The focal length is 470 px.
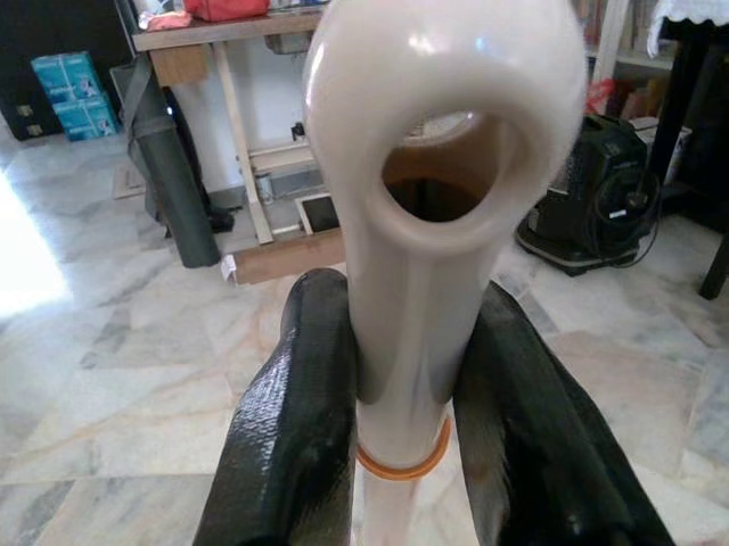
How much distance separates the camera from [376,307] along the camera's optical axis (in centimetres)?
6.9

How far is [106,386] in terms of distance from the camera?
3.640 feet

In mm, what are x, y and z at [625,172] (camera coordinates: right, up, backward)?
(653, 271, -1184)

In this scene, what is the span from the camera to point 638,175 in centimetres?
119.7

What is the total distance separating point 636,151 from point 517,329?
4.410ft

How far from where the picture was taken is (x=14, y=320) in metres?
1.341

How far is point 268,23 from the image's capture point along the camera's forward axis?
3.847ft

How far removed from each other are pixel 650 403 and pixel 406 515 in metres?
1.042

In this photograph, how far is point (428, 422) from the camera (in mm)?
94

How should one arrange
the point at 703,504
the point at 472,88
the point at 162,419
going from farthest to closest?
the point at 162,419, the point at 703,504, the point at 472,88

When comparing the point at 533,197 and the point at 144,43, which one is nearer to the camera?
the point at 533,197

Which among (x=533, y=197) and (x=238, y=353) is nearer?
(x=533, y=197)

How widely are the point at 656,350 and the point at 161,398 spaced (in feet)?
3.842

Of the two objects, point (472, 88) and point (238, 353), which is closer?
point (472, 88)

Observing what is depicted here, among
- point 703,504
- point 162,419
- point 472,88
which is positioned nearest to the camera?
point 472,88

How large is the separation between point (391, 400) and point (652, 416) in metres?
1.076

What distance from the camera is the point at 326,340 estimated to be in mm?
72

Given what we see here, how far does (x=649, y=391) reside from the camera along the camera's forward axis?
3.290ft

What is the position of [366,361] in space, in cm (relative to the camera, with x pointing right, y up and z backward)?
(-0.1, -1.4, -7.9)

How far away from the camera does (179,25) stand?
3.702 ft

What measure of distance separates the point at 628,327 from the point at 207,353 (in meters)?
1.069

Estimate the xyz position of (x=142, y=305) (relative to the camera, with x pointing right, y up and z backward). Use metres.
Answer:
(-0.673, -0.083, -1.355)
